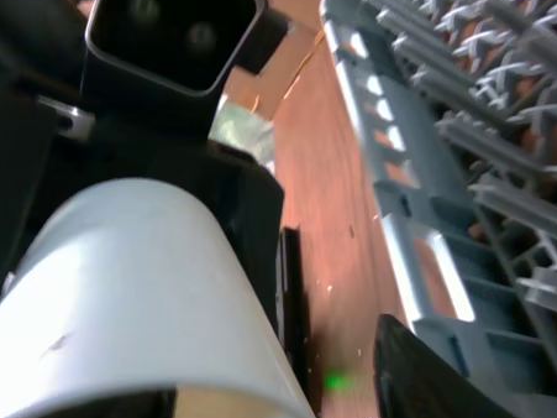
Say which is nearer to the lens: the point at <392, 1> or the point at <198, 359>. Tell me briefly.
Closer: the point at <198, 359>
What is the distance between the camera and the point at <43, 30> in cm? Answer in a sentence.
I'd say 17.4 cm.
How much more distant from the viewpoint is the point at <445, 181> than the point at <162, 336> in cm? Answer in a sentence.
The point at <445, 181> sits 22.0 cm further back.
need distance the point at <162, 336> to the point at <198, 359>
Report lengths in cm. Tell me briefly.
Straight line: 0.7 cm.
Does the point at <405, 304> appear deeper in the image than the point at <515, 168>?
Nope.
